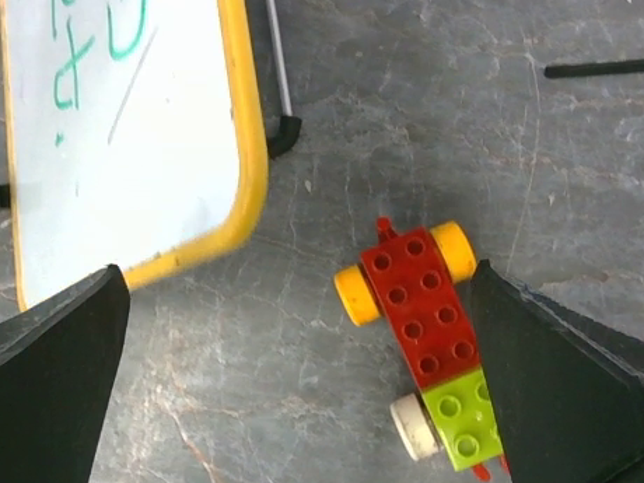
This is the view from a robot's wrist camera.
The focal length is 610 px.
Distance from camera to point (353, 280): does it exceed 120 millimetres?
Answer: Yes
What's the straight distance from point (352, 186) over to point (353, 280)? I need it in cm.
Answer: 5.4
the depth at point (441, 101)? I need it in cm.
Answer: 30.5
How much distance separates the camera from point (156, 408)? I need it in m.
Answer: 0.303
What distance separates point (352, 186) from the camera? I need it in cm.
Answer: 30.5
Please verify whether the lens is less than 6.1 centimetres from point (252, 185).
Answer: No
